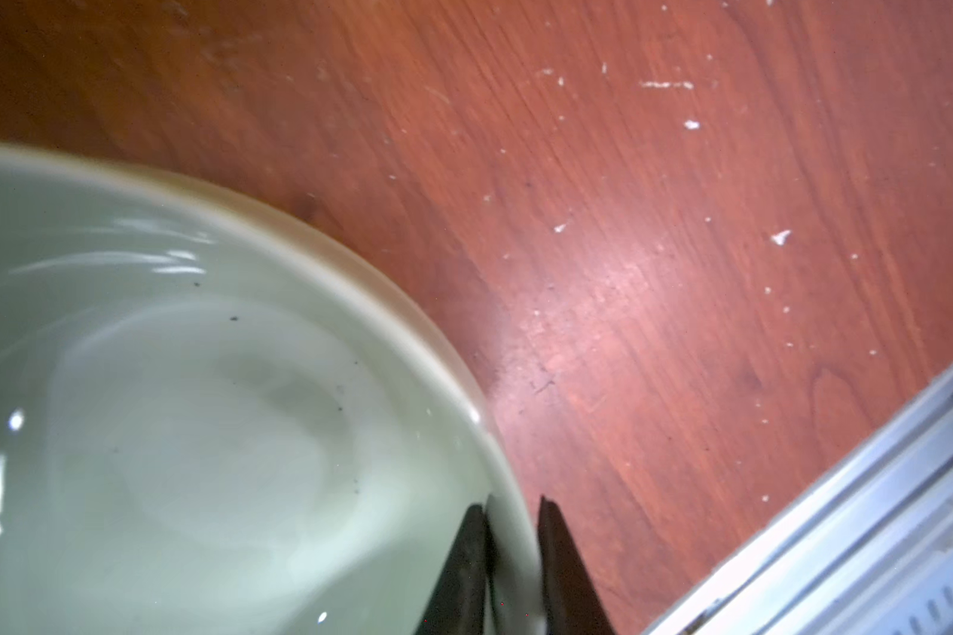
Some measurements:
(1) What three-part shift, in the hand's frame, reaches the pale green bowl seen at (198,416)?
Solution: 3.5 inches left, then 0.3 inches up, then 1.0 inches forward.
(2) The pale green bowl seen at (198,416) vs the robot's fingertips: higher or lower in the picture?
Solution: Higher.
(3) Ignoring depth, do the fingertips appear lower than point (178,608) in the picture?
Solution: No.
